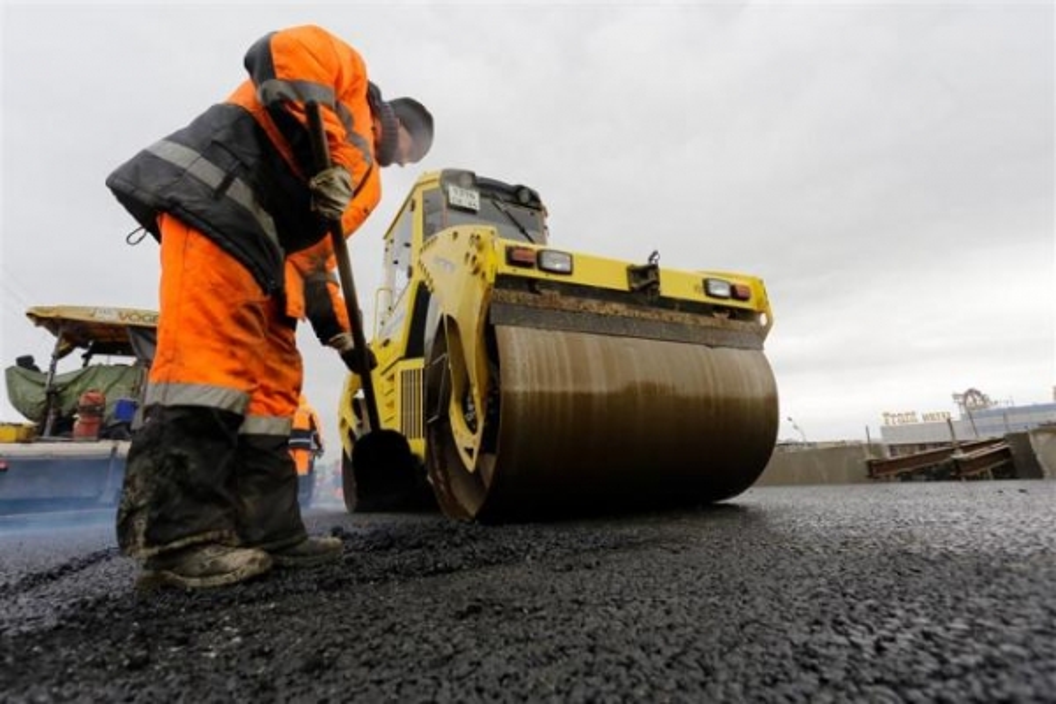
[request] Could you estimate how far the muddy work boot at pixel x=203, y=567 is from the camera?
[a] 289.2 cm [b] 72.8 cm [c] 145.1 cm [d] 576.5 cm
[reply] c
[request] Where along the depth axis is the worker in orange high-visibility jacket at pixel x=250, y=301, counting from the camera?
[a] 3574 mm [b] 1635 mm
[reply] b
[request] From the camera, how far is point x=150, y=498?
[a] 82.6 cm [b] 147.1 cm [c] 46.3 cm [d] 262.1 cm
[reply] b
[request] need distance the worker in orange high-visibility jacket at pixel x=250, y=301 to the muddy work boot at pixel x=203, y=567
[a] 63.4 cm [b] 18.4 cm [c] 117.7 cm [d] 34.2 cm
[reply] a
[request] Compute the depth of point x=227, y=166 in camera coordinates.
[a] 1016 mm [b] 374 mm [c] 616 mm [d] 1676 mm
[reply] d
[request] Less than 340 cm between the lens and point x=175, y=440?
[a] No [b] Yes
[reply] b
